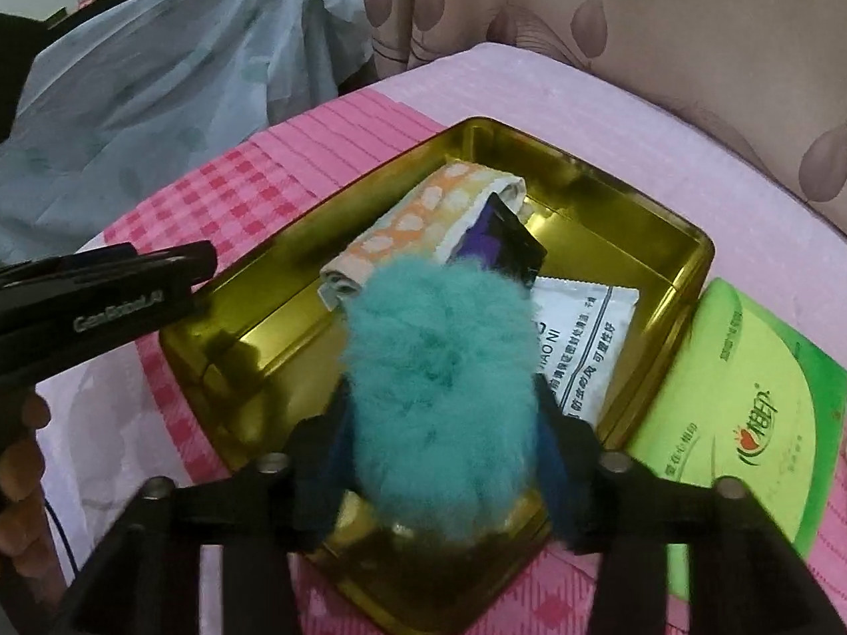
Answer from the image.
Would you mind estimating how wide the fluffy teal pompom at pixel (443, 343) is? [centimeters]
4.9 centimeters.

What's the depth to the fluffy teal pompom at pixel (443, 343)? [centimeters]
11.3 centimeters.

